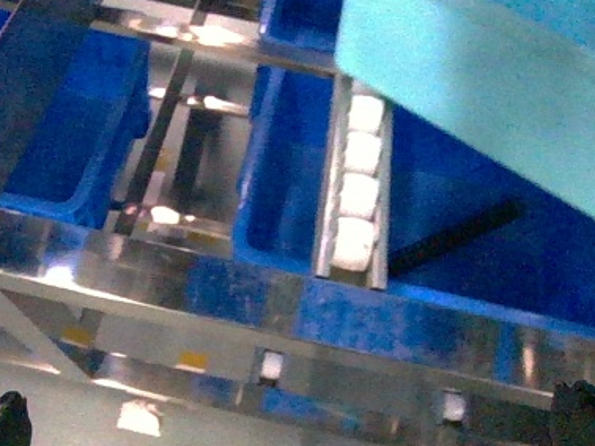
- How big is the sideways gap from the hand to the sloping roller rails at pixel 358,185, and which way?
- Right by 6.8 centimetres.
- What is the projected distance from the fingertips to the sloping roller rails at pixel 358,185 along the approach direction?
- Approx. 29.7 centimetres.
